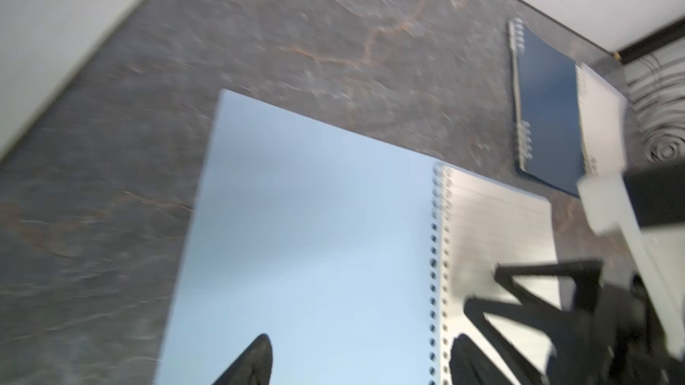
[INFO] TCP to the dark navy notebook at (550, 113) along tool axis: 308mm.
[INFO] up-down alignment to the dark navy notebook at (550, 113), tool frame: Up by 20mm.
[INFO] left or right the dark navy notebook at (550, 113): Right.
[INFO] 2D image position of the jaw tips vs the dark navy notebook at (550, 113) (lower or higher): Lower.
